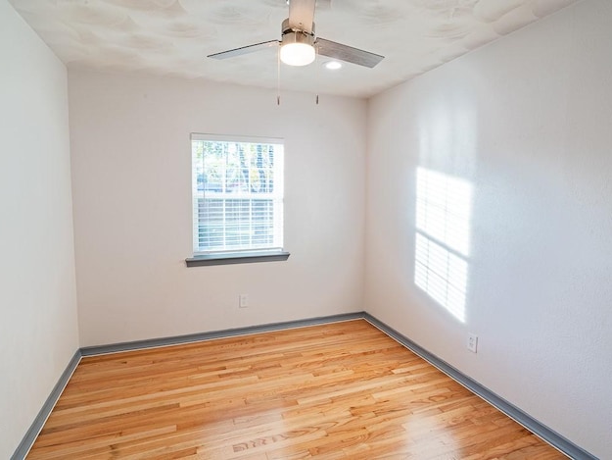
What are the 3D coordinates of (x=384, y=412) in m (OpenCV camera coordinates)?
(0.51, 1.18, 2.37)

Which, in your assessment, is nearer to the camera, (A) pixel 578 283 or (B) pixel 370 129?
(A) pixel 578 283

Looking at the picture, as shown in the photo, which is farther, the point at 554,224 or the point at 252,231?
the point at 252,231

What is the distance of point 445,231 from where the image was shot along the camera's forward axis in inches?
115

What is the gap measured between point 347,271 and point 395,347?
984mm

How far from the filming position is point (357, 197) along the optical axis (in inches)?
157

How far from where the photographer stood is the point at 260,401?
2.49 m

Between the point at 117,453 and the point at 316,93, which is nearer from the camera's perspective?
the point at 117,453

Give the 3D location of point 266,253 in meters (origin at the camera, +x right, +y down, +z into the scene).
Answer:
(-0.39, 0.23, 3.65)

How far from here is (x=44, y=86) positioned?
94.4 inches

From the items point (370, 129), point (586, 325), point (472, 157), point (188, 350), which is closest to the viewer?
point (586, 325)

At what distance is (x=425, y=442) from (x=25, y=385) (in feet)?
7.38

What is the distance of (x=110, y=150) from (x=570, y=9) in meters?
3.29

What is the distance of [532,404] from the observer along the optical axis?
7.25ft

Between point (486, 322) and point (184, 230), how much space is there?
8.43 ft

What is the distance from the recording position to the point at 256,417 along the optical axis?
231 cm

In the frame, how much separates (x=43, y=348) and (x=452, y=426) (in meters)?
2.58

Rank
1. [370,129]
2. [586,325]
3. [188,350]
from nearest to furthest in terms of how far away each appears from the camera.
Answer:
[586,325], [188,350], [370,129]

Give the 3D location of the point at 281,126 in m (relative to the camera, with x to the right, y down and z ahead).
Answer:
(-0.24, -1.02, 3.60)

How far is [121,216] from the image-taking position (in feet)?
10.3

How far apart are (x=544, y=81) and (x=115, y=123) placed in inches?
123

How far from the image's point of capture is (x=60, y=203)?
2.68 metres

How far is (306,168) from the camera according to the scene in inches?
147
